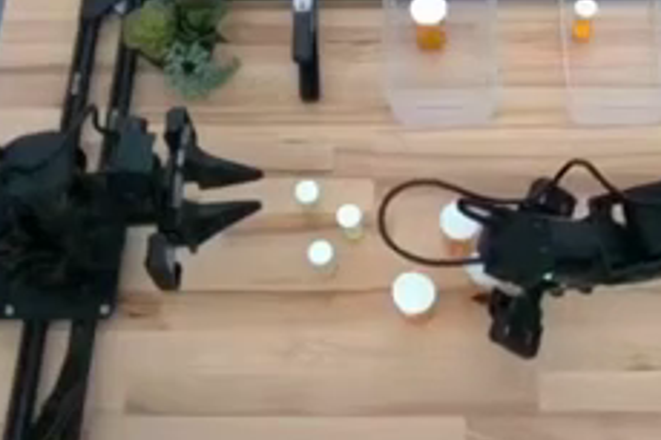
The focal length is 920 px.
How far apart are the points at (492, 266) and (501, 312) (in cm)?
5.6
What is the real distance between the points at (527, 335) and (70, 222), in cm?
45.0
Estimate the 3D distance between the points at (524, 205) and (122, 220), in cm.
40.2
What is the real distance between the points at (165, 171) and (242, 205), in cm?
8.9
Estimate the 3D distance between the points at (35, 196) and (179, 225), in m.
0.124
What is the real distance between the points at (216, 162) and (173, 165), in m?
0.042
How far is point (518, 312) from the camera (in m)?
0.895
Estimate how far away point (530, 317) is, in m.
0.903
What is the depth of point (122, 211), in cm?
86.3
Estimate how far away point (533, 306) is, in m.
0.916
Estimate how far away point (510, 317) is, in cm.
88.9
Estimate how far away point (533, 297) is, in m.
0.918
